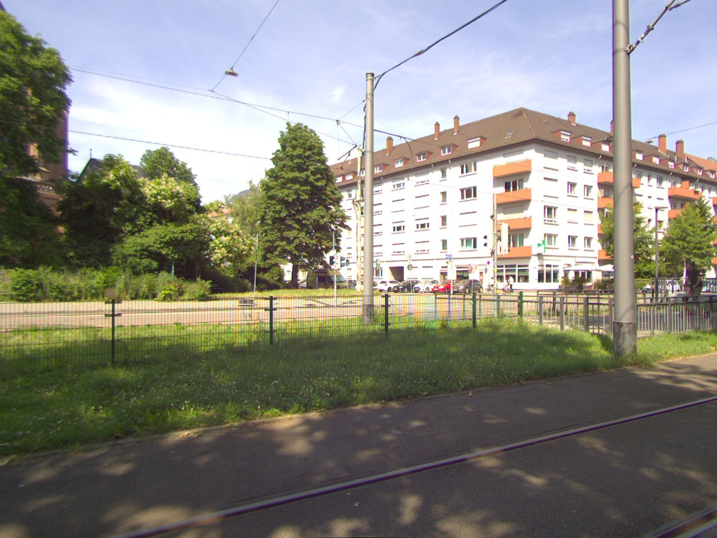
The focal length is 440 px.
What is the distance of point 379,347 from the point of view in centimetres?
850

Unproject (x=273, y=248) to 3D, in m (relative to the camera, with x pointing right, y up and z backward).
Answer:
(-8.15, 1.91, -42.50)

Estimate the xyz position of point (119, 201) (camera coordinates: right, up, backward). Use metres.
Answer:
(-16.88, 4.62, -31.39)

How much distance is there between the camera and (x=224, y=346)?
8379 mm

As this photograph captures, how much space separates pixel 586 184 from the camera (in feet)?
169

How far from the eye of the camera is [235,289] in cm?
3318

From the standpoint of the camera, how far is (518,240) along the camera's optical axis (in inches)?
1882

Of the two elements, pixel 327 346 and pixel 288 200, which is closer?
pixel 327 346

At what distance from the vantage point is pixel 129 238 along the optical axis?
101ft

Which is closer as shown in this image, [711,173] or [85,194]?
[85,194]

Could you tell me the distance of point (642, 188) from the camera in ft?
187

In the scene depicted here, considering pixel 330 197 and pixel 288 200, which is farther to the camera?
pixel 330 197

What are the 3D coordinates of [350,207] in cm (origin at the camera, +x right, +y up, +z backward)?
(-118, 897, -6716)

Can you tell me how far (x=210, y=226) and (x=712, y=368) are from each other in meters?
30.7

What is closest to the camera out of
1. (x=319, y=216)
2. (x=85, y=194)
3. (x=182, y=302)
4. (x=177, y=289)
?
(x=182, y=302)

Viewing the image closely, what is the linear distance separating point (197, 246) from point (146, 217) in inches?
157

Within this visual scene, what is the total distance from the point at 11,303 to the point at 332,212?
2646 centimetres

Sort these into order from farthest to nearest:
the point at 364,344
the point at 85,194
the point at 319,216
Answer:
the point at 319,216 > the point at 85,194 > the point at 364,344

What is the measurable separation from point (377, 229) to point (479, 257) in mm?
19641

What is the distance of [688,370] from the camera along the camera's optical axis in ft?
22.3

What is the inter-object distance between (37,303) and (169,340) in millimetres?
18481

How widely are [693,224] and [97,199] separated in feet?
181

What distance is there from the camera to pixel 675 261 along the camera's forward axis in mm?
52613
